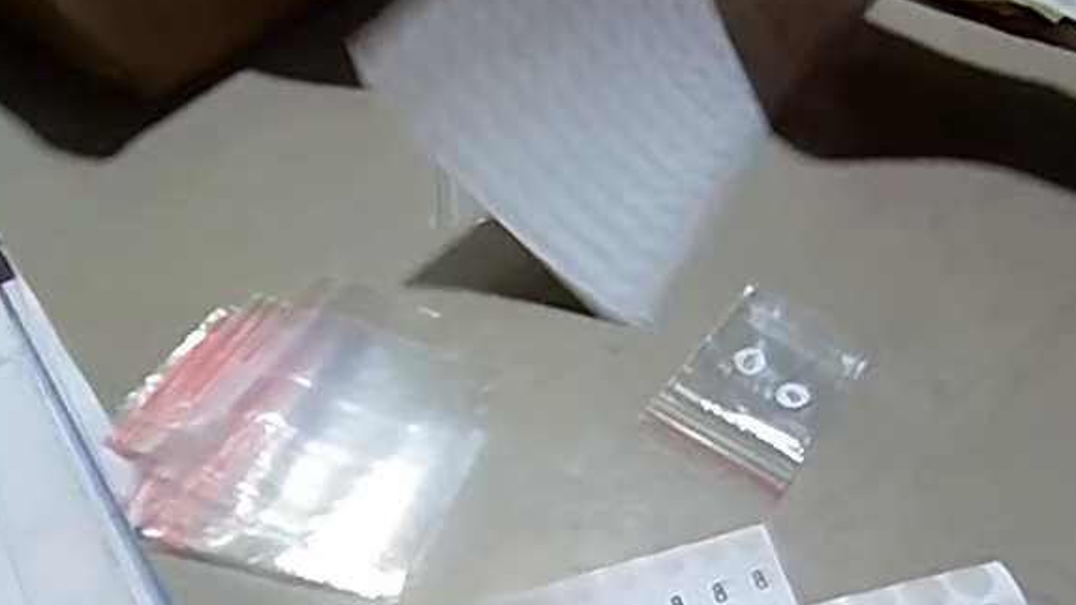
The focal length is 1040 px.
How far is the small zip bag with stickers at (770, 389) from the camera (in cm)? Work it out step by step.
Opposite edges: (802, 313), (709, 452)
True span: about 5.3 cm
Span in pixels = sqrt((802 - 709)^2 + (452 - 313)^2) = 167 px
Distance = focal length * true span / span in pixels = 1040 * 5.3 / 167 = 33.0 cm
